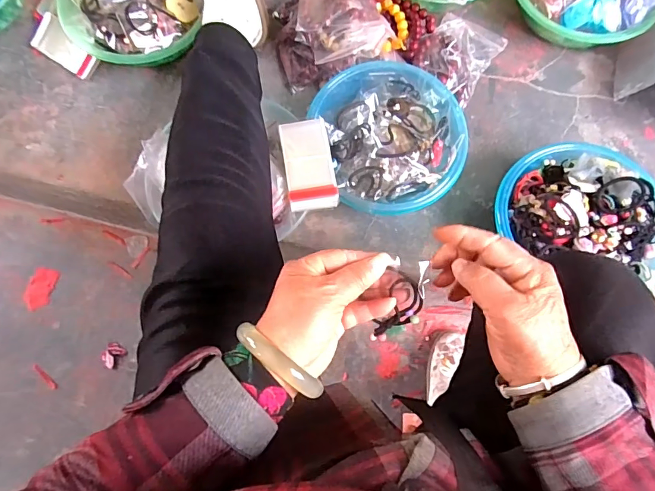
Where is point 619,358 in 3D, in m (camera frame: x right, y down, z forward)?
(0.198, 0.077, 0.286)

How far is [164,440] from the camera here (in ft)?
0.857

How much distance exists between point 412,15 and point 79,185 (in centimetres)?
60.0

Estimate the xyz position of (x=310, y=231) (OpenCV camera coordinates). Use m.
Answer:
(-0.025, -0.021, 0.633)

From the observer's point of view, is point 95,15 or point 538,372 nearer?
point 538,372

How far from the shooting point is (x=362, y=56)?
671 mm

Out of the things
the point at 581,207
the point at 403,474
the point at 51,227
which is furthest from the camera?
the point at 51,227

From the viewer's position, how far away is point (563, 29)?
66.8 cm

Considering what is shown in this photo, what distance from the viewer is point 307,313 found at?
0.288 m

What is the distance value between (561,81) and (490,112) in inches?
5.56

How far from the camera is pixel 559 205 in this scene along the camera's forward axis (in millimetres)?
548

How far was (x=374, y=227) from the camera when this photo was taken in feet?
2.083

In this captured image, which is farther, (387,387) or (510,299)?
(387,387)

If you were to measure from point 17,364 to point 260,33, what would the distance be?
71.3cm

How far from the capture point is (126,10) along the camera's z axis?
0.644m

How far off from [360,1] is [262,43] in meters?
0.177

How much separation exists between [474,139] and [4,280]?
886mm

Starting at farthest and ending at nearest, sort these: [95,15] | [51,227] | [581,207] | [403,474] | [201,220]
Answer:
[51,227]
[95,15]
[581,207]
[201,220]
[403,474]

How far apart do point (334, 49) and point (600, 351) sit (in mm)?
533

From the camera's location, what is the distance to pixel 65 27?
0.655 metres

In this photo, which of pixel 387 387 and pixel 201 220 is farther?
pixel 387 387

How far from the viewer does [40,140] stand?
2.208 feet

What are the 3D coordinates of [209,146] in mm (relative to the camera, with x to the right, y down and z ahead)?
(-135, -113, 484)
